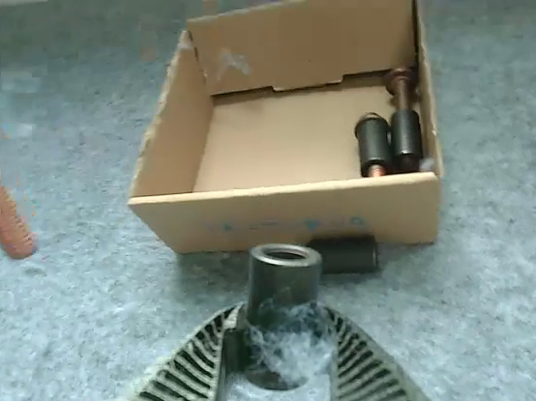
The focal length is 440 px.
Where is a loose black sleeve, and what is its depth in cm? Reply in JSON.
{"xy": [343, 253], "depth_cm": 21.6}
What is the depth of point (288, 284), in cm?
10.0
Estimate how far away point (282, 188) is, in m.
0.199
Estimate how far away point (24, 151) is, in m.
0.360
